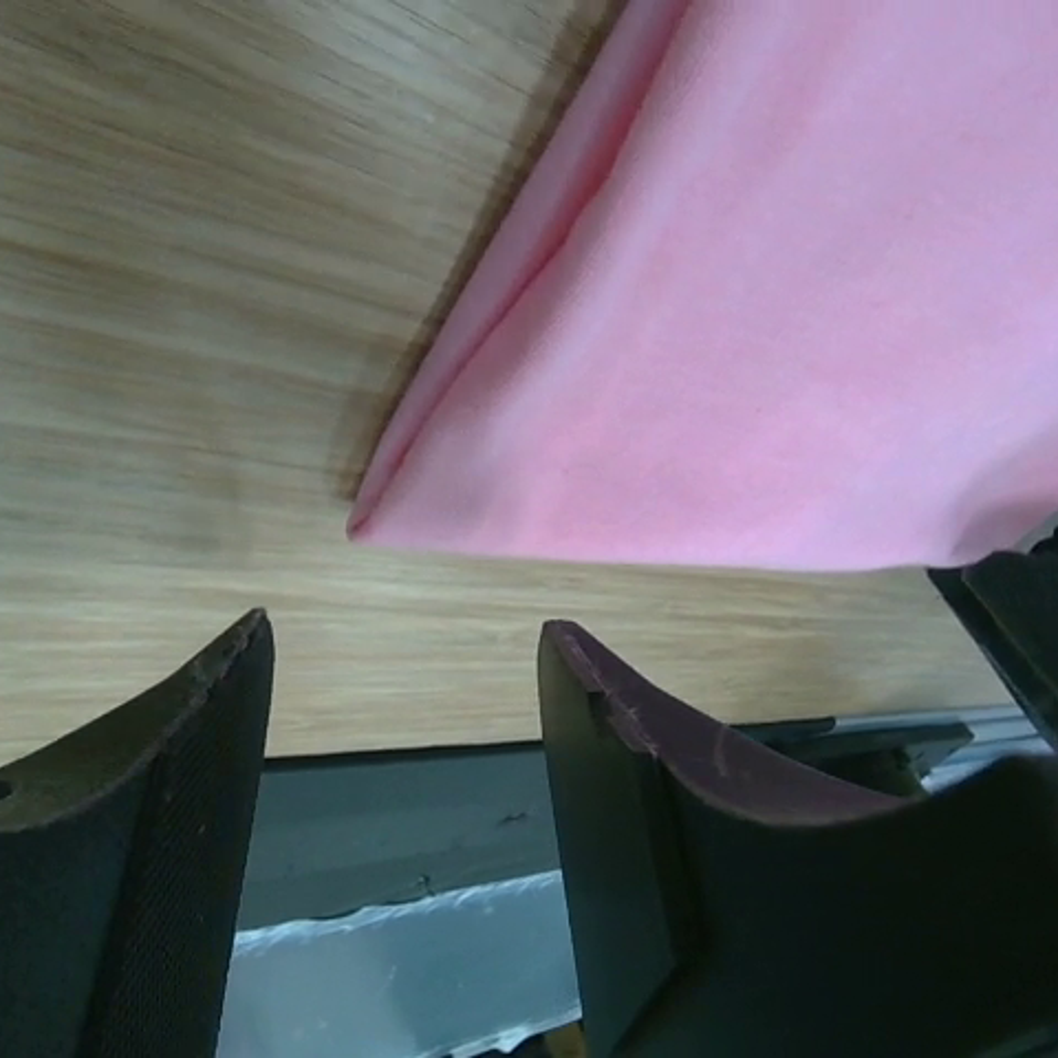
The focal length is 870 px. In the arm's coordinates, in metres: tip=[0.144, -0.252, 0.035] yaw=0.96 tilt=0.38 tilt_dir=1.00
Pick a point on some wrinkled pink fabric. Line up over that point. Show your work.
Wrinkled pink fabric: at (792, 314)
Where the gripper would land: (357, 526)
Gap right in the image ≈ 0.076 m
Gap up in the image ≈ 0.038 m
Image right, in the arm's axes = (cos(yaw), sin(yaw)) = (cos(0.96), sin(0.96)) = (0.574, 0.819)
Image up, in the arm's axes = (-sin(yaw), cos(yaw)) = (-0.819, 0.574)
Move = gap right × image right + gap up × image up = 0.076 × (0.574, 0.819) + 0.038 × (-0.819, 0.574) = (0.013, 0.084) m
Goal = tip + move = (0.144, -0.252) + (0.013, 0.084) = (0.157, -0.168) m
Distance to move = √(0.013² + 0.084²) = 0.085 m
Lined up before the move (within 0.02 m)? 0.085 ≥ 0.02, so no
